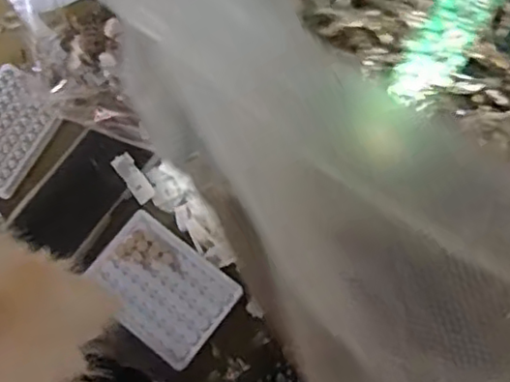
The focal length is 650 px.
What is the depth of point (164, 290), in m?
0.611
